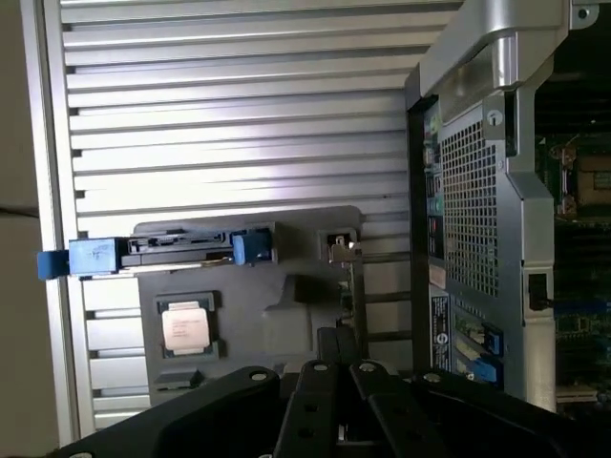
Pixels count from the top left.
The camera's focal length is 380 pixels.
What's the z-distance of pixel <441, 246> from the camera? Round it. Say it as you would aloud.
Thirty-one centimetres
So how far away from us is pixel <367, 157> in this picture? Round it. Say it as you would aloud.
Thirty-six centimetres
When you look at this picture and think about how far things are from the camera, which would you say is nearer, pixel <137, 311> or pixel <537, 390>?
Pixel <537, 390>
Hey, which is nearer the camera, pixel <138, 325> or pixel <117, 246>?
Pixel <117, 246>
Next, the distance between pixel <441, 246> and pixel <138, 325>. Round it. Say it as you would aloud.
Twenty-nine centimetres
